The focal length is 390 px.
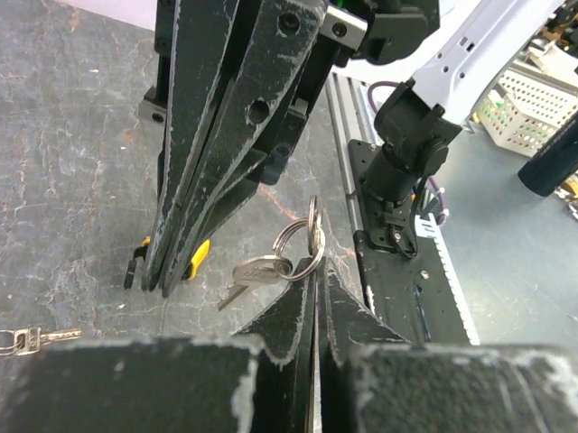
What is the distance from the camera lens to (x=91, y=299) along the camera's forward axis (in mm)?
321

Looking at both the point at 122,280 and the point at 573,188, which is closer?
the point at 122,280

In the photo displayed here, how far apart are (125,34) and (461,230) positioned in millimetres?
558

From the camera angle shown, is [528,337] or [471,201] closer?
[528,337]

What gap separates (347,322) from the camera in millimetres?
85

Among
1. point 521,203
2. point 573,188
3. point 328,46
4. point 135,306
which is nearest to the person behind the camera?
point 328,46

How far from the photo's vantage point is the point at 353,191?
50.5cm

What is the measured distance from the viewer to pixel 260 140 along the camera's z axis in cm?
18.2

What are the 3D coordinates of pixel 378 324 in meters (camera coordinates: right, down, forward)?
(0.020, 0.024, 0.084)

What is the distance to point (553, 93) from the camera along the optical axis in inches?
34.11

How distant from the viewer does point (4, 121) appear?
411mm

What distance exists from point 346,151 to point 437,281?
0.758 feet

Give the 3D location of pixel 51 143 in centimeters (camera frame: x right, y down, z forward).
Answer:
(-23.6, -7.3, 41.1)

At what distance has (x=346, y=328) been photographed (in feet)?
0.27

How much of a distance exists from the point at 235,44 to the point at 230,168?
0.04 metres

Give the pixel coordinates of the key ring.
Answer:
[296, 242]

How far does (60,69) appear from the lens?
489 mm

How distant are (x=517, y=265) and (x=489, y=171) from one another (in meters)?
0.21
